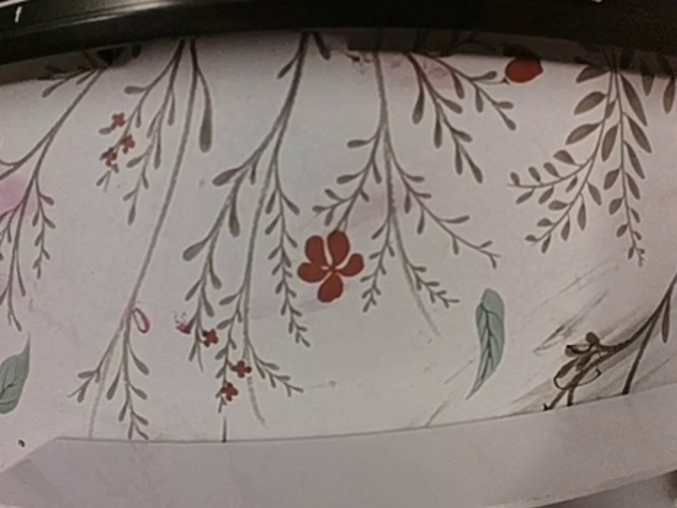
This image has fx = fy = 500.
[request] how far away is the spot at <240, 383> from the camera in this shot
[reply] 4.3 inches.
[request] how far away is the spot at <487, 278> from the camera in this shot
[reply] 4.2 inches.
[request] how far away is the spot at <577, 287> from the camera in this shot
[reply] 4.1 inches.
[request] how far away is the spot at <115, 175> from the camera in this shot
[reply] 4.2 inches.
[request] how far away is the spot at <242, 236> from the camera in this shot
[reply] 4.2 inches.
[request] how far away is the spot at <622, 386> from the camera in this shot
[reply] 4.2 inches.
